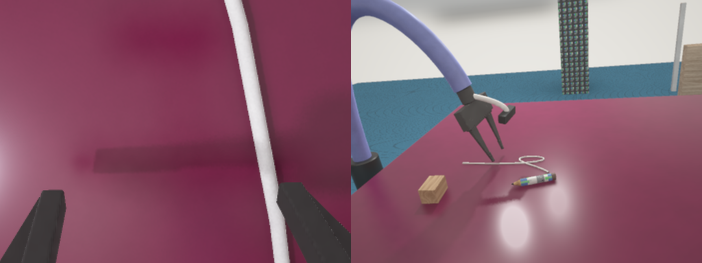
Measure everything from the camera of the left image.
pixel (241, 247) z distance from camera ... 13.9 cm
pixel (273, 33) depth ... 12.5 cm
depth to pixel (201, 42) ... 12.5 cm
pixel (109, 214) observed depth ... 13.6 cm
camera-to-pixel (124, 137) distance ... 13.1 cm
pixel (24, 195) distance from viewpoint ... 13.4 cm
